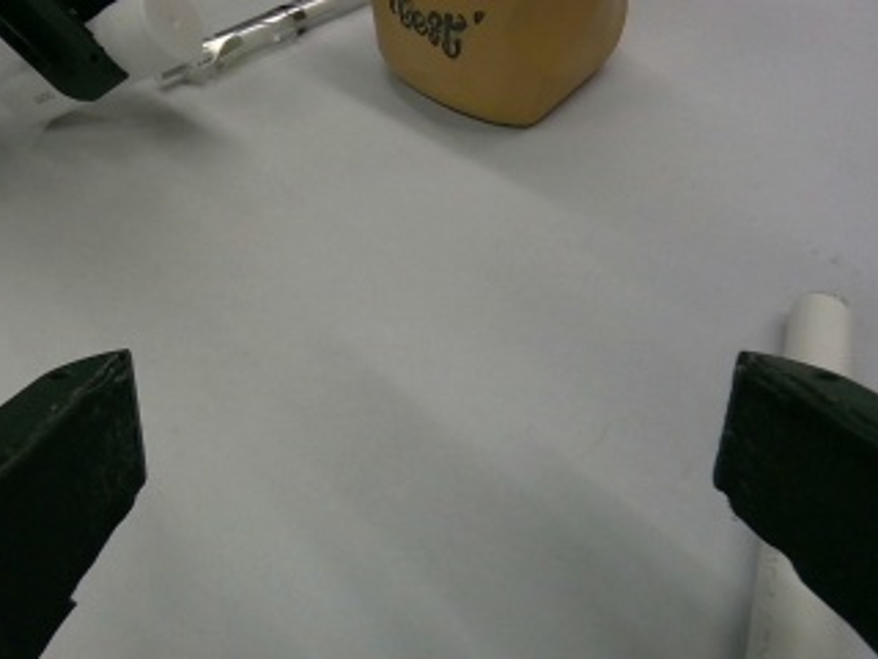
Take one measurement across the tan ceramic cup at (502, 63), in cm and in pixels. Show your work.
True size ≈ 7.1 cm
Edges: (388, 63), (602, 63)
Size in the image = 602 - 388 = 214 px
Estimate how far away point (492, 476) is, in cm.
13.6
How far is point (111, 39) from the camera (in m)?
0.189
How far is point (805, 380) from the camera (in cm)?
7.3
